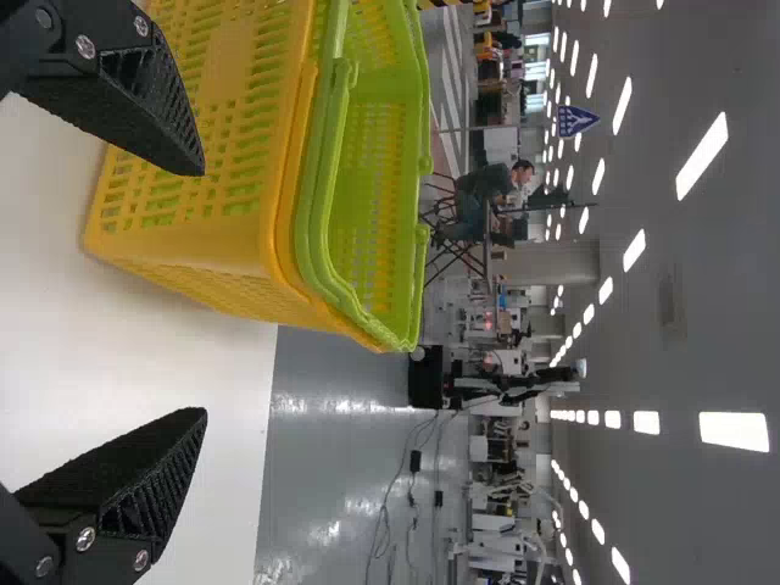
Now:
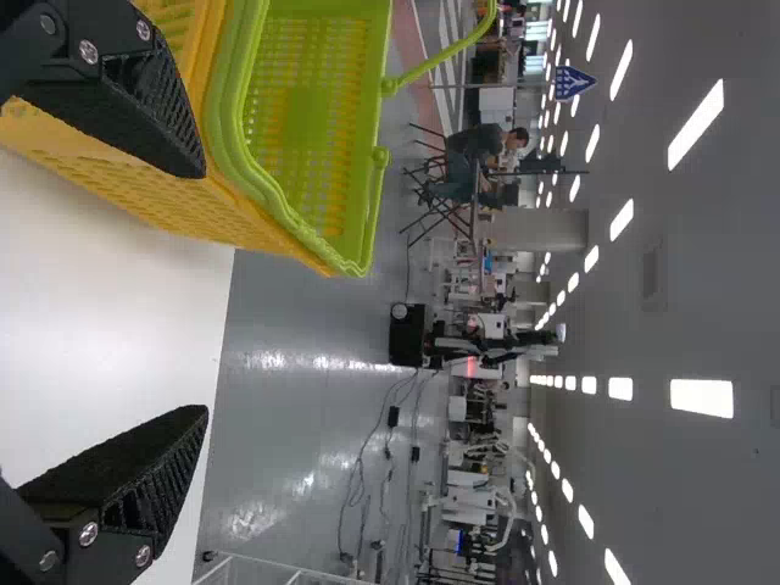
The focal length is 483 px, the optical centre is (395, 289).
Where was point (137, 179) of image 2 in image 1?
[211, 279]
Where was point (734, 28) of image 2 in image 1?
[730, 63]
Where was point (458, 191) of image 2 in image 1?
[470, 231]
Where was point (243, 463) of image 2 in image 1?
[269, 518]
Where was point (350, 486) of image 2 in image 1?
[375, 537]
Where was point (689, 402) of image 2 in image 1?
[720, 436]
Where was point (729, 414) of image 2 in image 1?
[765, 448]
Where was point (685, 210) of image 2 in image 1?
[698, 239]
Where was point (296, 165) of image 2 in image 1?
[343, 243]
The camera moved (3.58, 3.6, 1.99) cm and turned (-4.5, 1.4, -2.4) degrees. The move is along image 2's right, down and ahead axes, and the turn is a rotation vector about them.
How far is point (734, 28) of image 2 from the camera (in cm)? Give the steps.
Same point in image 1: (730, 63)
Lens distortion: small
Without the rotation = (730, 63) rotated by (4.5, -1.4, 2.4) degrees = (736, 34)
Disparity in y = 34 - 28 = 6 px, too small to triangulate
Estimated depth ~ 370.1 cm
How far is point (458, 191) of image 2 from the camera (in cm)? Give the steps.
Same point in image 1: (470, 231)
Lens distortion: small
Without the rotation = (470, 231) rotated by (4.5, -1.4, 2.4) degrees = (462, 195)
Disparity in x = 462 - 458 = 4 px, too small to triangulate
Estimated depth ~ 484.0 cm
